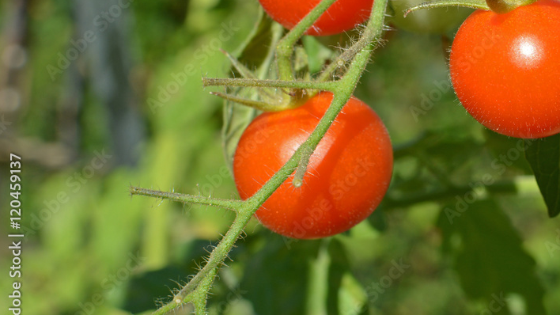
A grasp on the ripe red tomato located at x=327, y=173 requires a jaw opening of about 28 mm.
